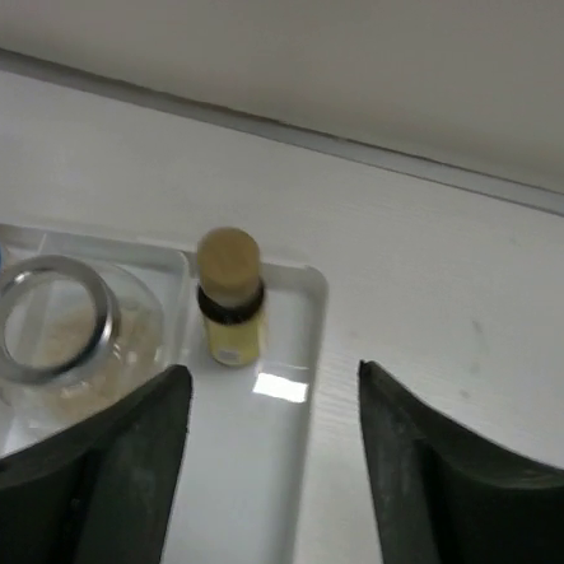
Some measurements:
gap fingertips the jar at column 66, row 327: 0.241m
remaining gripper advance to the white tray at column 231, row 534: 0.016m
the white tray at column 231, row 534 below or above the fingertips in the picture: Below
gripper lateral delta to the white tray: Left: 0.034m
